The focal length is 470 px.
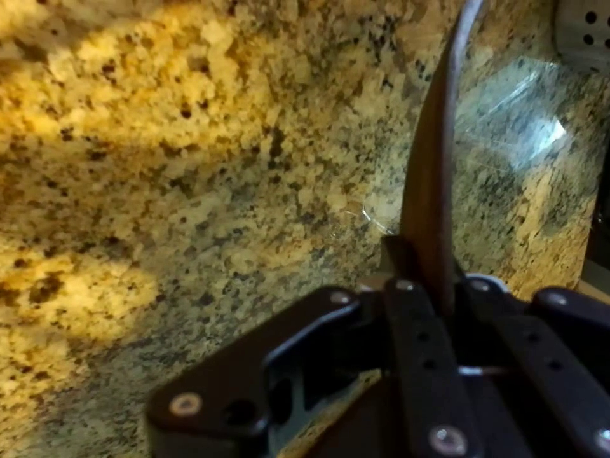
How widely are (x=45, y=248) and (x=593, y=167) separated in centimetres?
48.8

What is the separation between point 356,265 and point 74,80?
20.4 cm

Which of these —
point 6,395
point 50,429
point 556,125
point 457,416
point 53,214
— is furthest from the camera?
point 556,125

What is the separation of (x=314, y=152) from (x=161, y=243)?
9.4 cm

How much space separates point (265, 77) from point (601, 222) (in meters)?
0.48

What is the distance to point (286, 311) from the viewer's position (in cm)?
11.4

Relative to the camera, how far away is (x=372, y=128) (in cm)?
27.5

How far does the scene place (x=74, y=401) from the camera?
0.25 meters

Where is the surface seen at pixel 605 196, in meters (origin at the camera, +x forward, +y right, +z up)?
(0.501, 0.336, 0.036)

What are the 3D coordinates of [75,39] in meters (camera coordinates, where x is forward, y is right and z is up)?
(0.177, -0.084, 0.070)

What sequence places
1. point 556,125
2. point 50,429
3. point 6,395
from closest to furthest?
point 6,395 → point 50,429 → point 556,125

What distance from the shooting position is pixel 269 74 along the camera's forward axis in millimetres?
224

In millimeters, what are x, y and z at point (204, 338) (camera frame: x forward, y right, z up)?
(279, -59, -64)

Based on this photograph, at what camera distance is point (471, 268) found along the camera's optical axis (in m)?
0.42

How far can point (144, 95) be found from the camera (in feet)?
0.65

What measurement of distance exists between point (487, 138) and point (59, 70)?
0.913ft

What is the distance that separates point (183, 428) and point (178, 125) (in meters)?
0.16

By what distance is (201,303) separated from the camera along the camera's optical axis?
265 mm

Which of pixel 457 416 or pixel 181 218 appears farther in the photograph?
pixel 181 218

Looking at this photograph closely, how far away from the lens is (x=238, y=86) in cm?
21.9

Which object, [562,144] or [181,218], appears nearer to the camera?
[181,218]

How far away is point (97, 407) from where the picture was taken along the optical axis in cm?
25.9

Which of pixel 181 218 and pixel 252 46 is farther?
pixel 181 218
